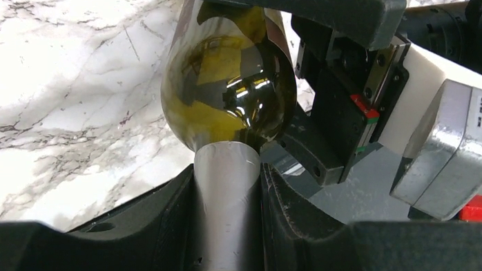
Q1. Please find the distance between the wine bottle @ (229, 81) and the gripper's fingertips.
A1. Roughly 4.4 cm.

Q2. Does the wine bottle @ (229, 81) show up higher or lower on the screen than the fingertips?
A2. Higher.

